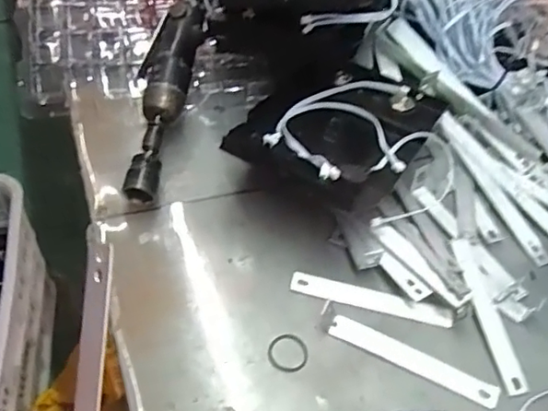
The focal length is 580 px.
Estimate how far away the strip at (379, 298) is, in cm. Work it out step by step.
Opposite edges: (290, 281), (453, 320)
Actual size: about 14.2 cm
Apparent size = sqrt((453 - 290)^2 + (320 - 281)^2) = 168 px
Distance from the camera = focal length * actual size / apparent size = 580 * 14.2 / 168 = 49.0 cm
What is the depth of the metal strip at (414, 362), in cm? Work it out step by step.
Opposite edges: (330, 322), (498, 401)
Actual size: about 14.8 cm
Apparent size = sqrt((498 - 330)^2 + (401 - 322)^2) = 186 px
Distance from the camera = focal length * actual size / apparent size = 580 * 14.8 / 186 = 46.2 cm
